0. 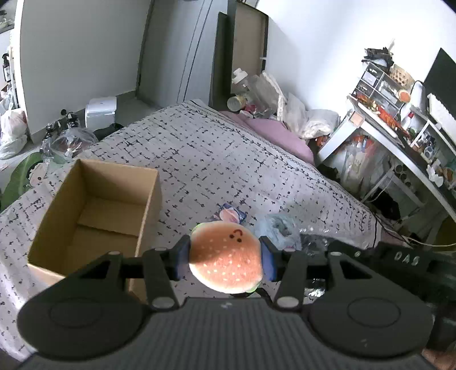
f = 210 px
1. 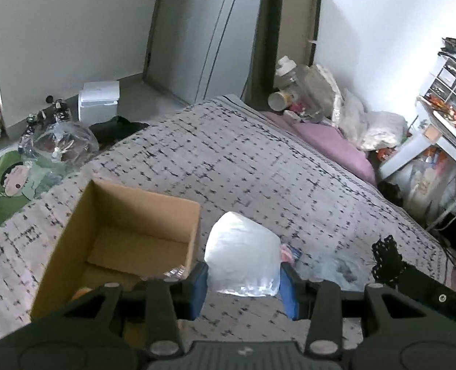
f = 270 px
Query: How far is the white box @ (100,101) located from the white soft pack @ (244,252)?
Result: 49.3 inches
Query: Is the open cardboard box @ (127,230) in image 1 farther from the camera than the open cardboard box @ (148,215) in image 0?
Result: yes
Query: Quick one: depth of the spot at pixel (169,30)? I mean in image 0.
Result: 42.0 inches
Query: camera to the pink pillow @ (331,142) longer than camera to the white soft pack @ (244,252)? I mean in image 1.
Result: yes
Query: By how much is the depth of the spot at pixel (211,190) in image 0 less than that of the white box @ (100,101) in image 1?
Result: 27.0 inches
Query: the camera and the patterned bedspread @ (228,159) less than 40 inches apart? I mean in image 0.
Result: yes
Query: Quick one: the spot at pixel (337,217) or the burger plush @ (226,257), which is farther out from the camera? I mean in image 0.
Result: the spot at pixel (337,217)
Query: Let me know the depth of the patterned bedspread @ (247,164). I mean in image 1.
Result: 21.6 inches
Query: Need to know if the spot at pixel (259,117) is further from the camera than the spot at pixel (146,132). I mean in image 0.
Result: yes
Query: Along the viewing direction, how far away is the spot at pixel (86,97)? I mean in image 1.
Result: 44.4 inches
